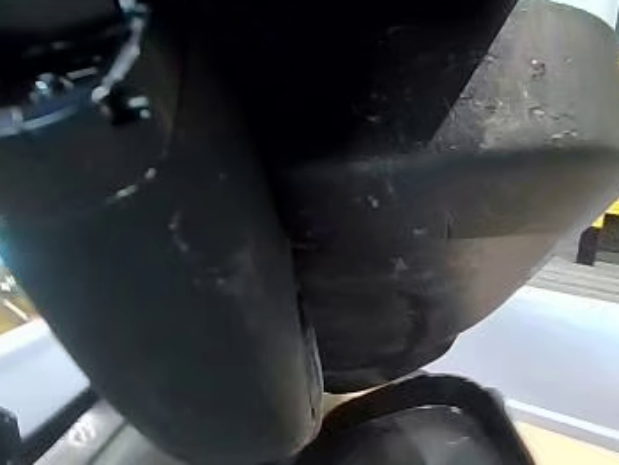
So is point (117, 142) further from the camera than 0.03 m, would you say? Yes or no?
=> yes
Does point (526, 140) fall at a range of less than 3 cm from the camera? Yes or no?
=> no
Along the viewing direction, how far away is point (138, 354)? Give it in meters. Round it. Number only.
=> 0.07
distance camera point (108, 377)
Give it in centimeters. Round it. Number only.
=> 7
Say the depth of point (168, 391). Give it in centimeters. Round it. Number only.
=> 8
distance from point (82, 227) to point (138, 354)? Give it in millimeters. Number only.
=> 22
